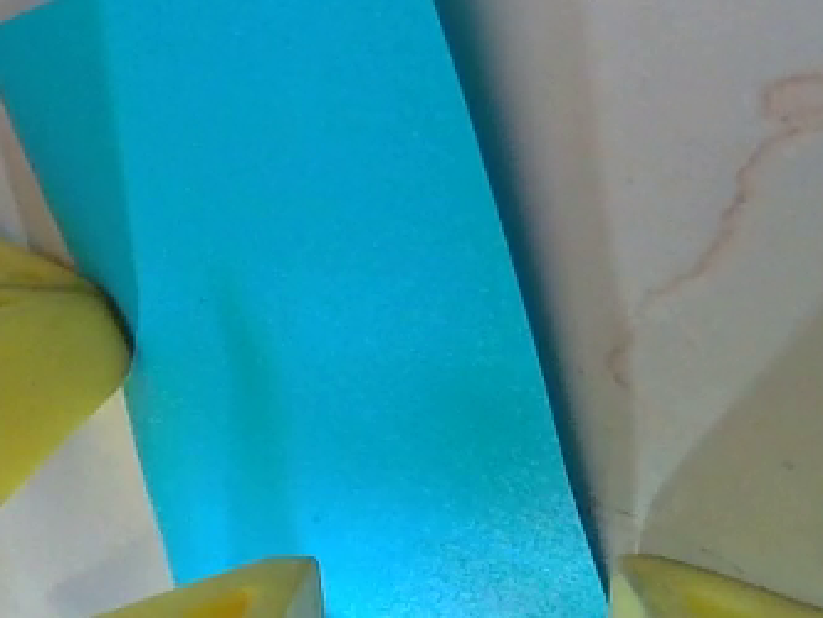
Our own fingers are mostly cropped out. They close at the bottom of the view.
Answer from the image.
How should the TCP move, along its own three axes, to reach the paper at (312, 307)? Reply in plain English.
Measured from the fingertips in the gripper frame, the paper at (312, 307) lies 18 millimetres left, 18 millimetres up and 26 millimetres forward.
